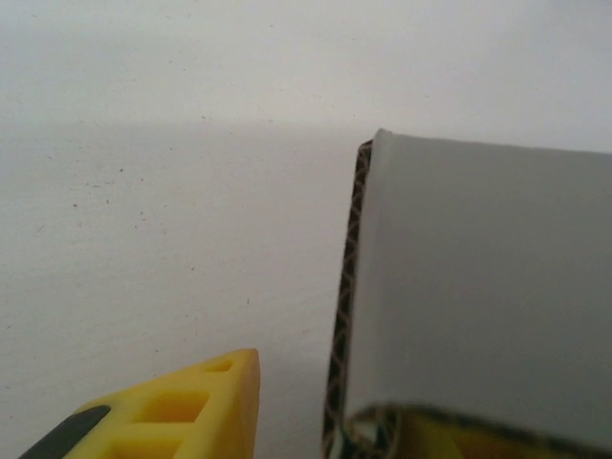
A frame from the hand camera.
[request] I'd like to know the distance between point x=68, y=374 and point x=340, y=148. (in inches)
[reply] 5.2 inches
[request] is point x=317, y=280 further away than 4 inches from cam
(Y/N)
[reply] Y
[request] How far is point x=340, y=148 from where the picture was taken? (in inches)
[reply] 6.7 inches
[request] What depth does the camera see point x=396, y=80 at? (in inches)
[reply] 8.3 inches
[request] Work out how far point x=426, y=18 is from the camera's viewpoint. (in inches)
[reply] 10.2 inches
